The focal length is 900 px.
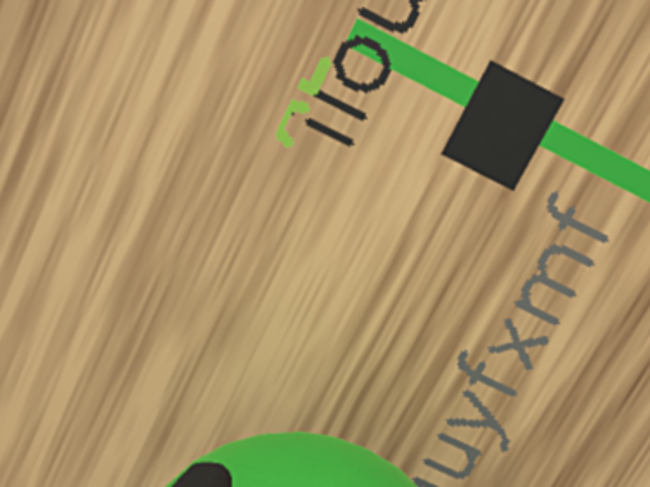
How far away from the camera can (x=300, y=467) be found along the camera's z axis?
0.511 ft

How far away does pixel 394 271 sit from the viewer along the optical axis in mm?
184

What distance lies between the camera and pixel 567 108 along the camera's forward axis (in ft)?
0.567

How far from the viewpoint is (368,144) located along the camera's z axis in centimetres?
17.8

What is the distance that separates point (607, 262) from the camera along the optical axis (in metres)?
0.181

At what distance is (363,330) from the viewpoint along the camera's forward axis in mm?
188

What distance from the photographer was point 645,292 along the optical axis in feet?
0.596

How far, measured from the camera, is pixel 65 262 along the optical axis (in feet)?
0.621

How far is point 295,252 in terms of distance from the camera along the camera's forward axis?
0.185m
